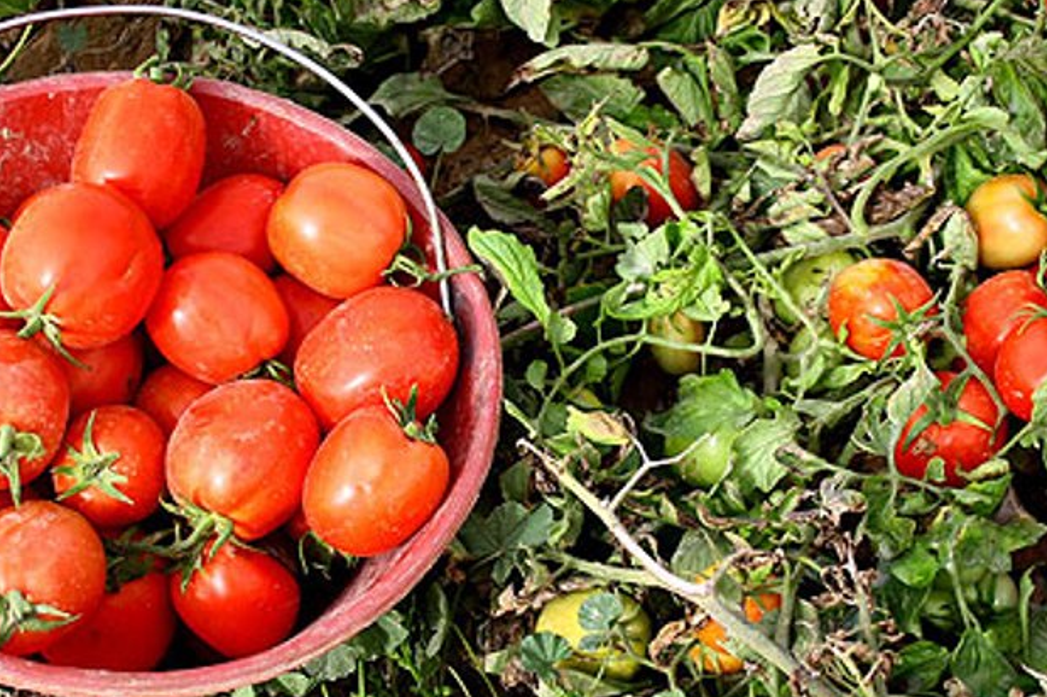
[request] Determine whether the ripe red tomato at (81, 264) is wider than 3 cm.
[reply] yes
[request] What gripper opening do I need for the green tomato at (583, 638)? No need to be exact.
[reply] 5 cm
